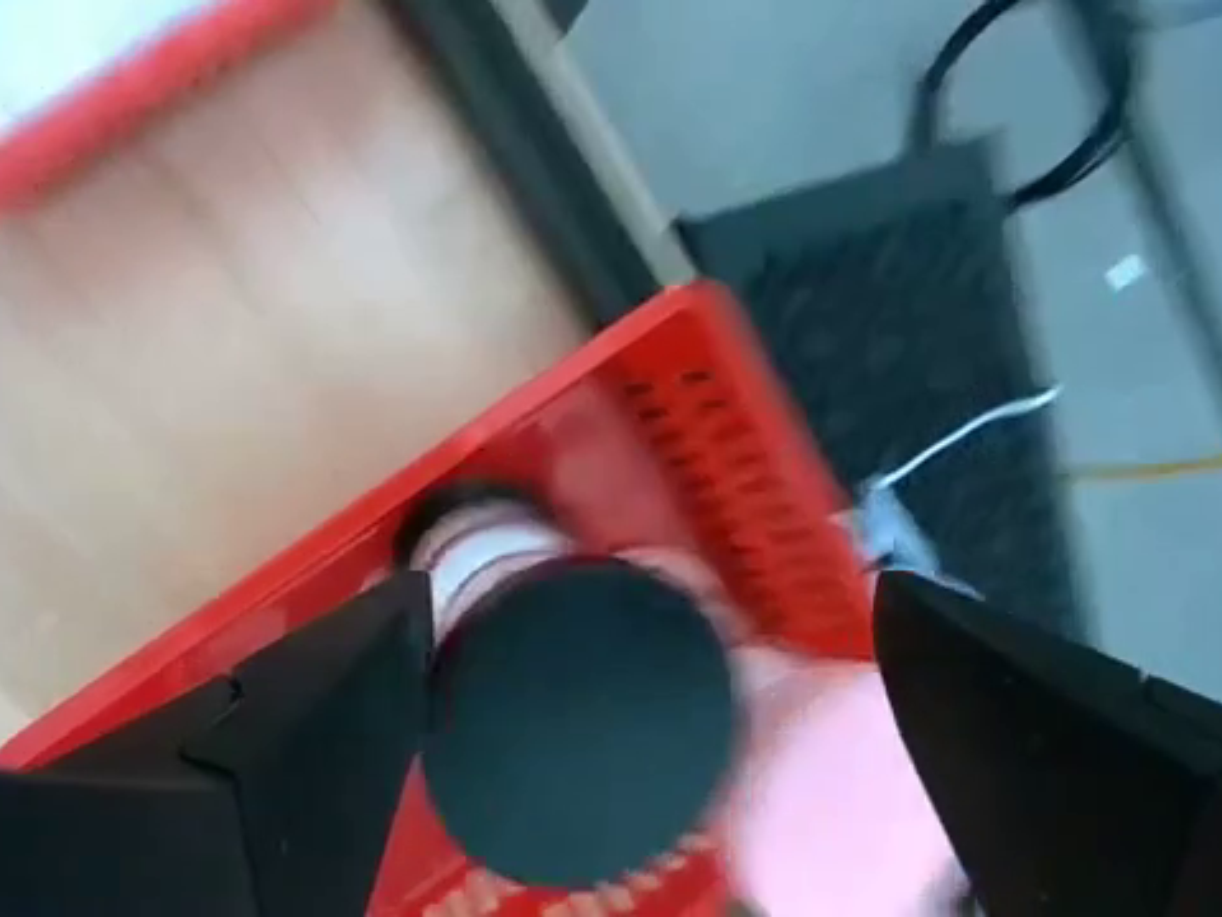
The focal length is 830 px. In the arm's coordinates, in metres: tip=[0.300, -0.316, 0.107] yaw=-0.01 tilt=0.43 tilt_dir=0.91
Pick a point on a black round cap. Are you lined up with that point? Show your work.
Black round cap: at (581, 742)
Spot straight below the gripper: (636, 592)
Offset right in the picture ≈ -0.008 m
Offset up in the picture ≈ -0.021 m
Picture right, in the arm's axes = (cos(yaw), sin(yaw)) = (cos(-0.01), sin(-0.01)) = (1.000, -0.010)
Picture up, in the arm's axes = (-sin(yaw), cos(yaw)) = (0.010, 1.000)
Move = offset right * picture right + offset up * picture up = -0.008 * (1.000, -0.010) + (-0.021) * (0.010, 1.000) = (-0.008, -0.021) m
Goal = tip + move = (0.300, -0.316) + (-0.008, -0.021) = (0.292, -0.337) m
Length of the move = sqrt((-0.008)^2 + (-0.021)^2) = 0.022 m
Lined up (within 0.02 m)? 0.022 >= 0.02, so no
